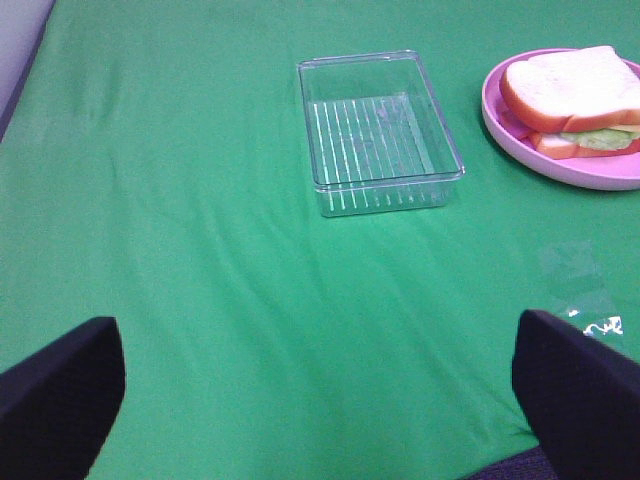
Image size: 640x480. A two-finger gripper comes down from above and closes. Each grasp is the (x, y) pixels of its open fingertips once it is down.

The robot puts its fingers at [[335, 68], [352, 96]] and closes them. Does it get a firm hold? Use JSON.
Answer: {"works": true}

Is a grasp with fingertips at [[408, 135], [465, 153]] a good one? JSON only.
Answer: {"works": true}

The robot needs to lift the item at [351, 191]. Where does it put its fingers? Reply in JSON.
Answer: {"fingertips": [[411, 127], [450, 125]]}

